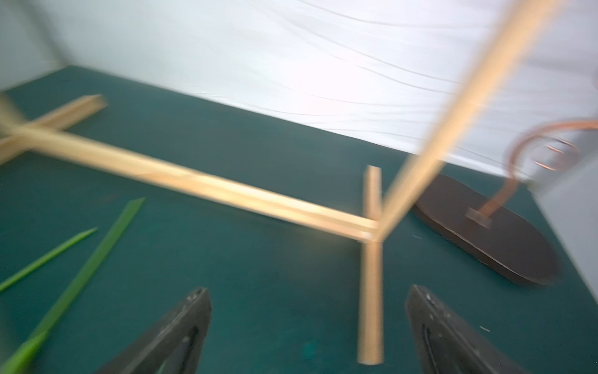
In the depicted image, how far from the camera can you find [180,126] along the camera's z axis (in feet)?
1.519

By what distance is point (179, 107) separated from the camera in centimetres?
51.1

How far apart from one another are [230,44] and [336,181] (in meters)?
0.366

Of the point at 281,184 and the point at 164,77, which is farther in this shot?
the point at 164,77

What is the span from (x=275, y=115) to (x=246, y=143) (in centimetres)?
12.7

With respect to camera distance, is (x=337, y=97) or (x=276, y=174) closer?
(x=276, y=174)

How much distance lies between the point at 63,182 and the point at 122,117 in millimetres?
188

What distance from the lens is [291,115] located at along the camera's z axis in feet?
1.704

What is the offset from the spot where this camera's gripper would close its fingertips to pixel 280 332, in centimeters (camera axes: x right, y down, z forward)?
(-2.7, 10.6, 14.1)

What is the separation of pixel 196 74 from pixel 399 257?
0.590 meters

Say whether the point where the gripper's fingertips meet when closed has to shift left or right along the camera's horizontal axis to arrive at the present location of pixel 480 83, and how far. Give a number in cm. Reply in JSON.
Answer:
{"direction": "right", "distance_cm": 13.1}

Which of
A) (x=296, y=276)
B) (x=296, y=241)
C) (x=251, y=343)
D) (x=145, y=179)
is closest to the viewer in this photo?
(x=251, y=343)

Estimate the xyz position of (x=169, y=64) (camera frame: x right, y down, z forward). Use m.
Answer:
(-0.341, -0.280, 0.530)

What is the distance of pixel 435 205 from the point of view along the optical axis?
0.368 meters

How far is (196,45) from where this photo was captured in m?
0.483

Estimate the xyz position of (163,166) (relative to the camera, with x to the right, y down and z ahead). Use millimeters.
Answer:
(-217, -23, 321)

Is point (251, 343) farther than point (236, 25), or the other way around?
point (236, 25)

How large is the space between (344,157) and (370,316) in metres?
0.296

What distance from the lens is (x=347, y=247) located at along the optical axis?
31.5 cm

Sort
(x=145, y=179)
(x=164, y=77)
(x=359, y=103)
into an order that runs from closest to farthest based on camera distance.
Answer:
1. (x=145, y=179)
2. (x=359, y=103)
3. (x=164, y=77)

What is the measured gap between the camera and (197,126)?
1.545ft

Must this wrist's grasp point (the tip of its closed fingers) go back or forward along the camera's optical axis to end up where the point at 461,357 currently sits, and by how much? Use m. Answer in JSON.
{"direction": "back", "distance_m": 0.036}

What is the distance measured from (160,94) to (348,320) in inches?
24.99

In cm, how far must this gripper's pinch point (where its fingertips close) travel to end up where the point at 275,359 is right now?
17.7

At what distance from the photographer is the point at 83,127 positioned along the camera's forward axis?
420 mm

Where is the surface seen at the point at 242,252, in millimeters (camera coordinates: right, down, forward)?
(-86, 90, 291)

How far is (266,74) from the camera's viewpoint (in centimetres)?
48.0
